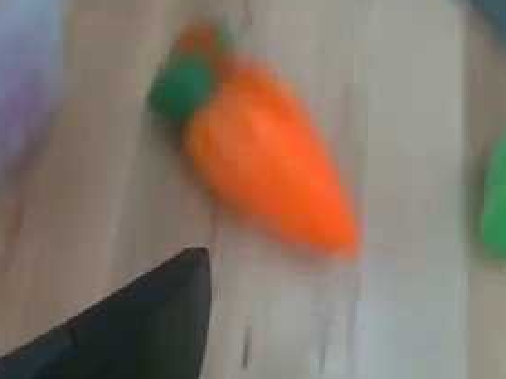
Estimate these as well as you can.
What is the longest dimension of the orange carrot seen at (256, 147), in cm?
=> It's about 8.0 cm long.
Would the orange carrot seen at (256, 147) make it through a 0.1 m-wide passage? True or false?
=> true
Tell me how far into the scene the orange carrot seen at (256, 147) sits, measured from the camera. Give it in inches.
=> Somewhere near 7.6 in.
